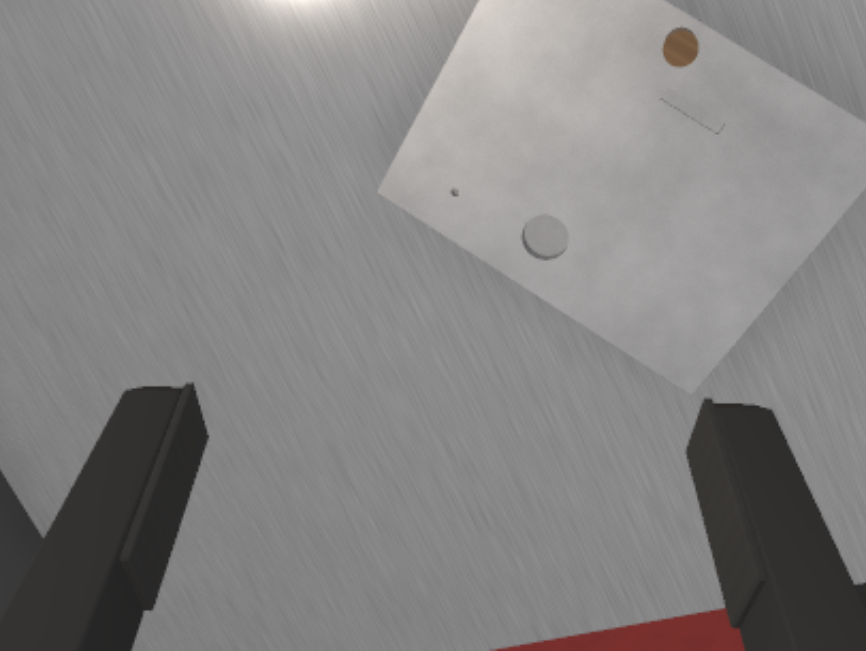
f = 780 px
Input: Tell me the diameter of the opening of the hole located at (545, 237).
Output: 3 centimetres
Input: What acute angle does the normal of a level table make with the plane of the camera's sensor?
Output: 62 degrees
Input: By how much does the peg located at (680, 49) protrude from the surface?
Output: 6 centimetres
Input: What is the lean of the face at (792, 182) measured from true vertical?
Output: 90 degrees
